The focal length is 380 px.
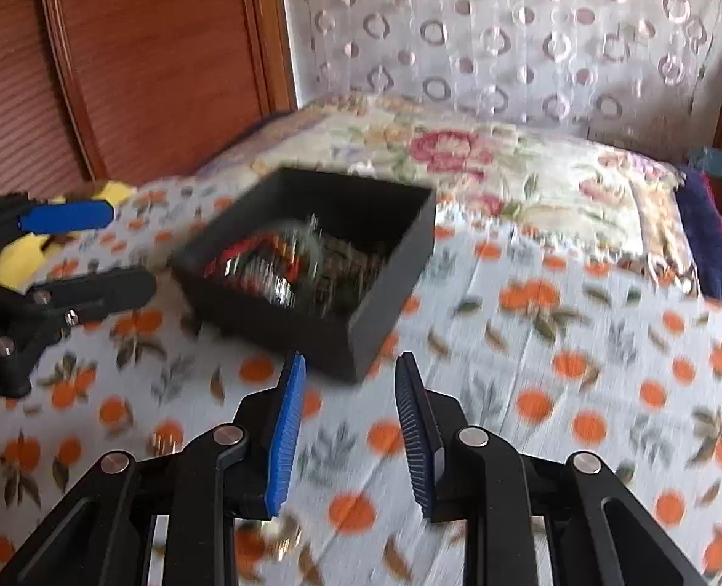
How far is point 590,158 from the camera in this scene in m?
0.95

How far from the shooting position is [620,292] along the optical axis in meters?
0.23

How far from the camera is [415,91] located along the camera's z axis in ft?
6.15

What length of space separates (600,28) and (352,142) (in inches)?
55.90

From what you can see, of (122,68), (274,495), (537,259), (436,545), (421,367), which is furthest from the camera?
(122,68)

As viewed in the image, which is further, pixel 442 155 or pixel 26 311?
pixel 442 155

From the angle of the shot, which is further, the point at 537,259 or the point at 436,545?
the point at 537,259

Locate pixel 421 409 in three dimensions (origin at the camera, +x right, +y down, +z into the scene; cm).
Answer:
(1.5, 2.9, 8.9)

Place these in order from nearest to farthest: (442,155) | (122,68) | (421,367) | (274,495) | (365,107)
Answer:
1. (274,495)
2. (421,367)
3. (122,68)
4. (442,155)
5. (365,107)

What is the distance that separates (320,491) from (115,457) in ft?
0.38

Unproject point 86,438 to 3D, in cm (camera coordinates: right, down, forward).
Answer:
(-16.8, 9.3, 17.6)

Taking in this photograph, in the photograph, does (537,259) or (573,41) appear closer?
(537,259)

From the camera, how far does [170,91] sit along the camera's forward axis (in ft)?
2.81

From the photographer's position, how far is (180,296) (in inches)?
10.38

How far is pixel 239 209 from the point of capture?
0.25m

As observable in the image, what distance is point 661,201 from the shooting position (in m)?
0.79

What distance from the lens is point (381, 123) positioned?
45.93 inches

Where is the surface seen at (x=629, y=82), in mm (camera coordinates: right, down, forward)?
(1337, -1003, 1289)

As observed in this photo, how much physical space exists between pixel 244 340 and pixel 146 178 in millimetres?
903

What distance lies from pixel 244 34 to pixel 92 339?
1209 millimetres

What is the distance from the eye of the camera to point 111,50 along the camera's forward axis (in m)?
0.63

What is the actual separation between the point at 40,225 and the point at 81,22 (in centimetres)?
82.9

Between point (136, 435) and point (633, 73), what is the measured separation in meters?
2.13
